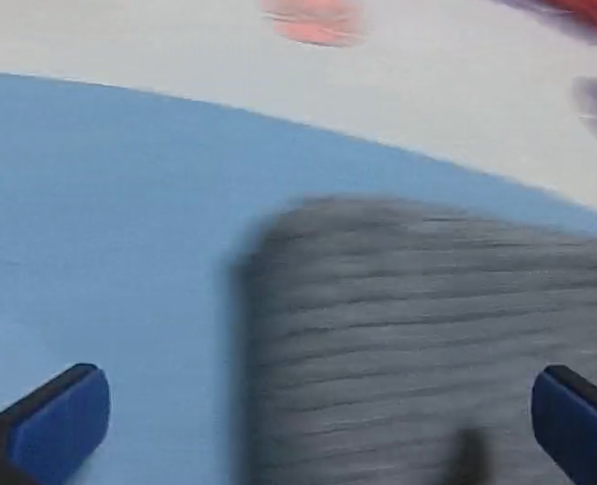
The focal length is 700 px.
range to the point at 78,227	0.215 metres
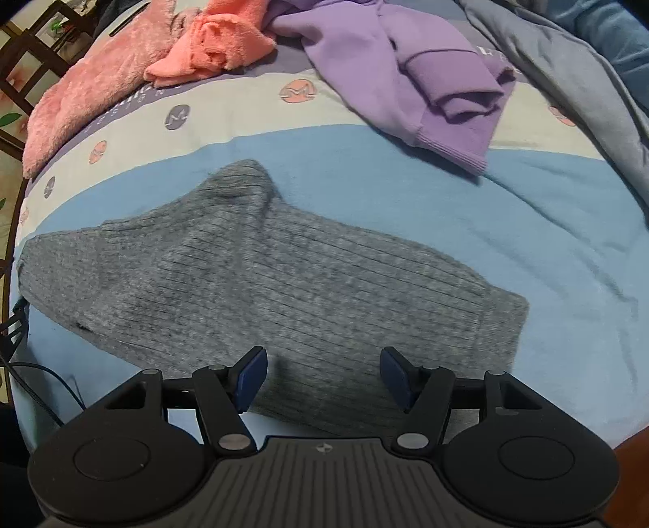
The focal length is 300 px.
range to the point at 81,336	0.254 metres
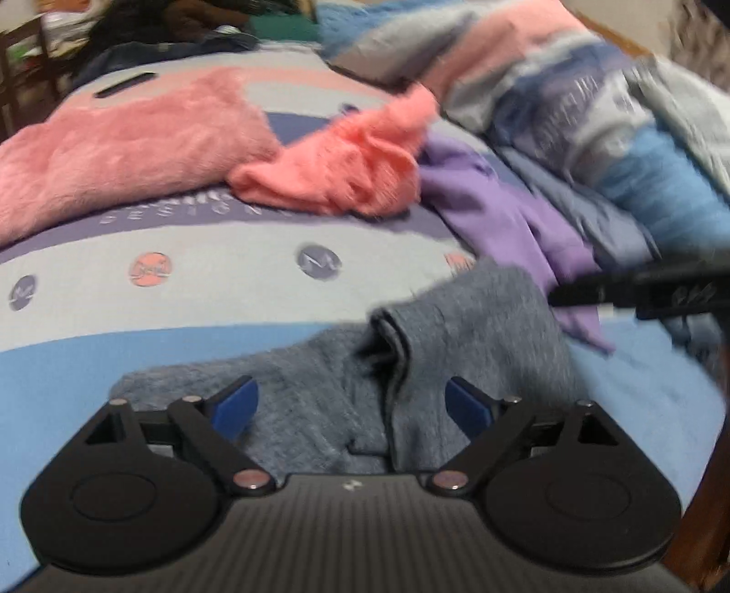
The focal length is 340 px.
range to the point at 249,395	0.126 metres
